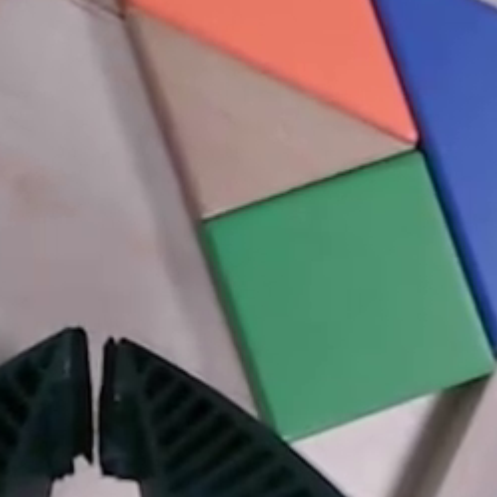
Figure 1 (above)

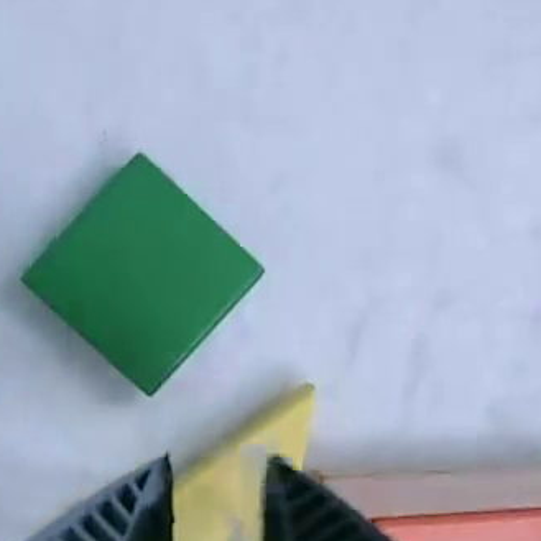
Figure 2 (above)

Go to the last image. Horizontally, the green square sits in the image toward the left.
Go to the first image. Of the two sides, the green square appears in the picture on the right.
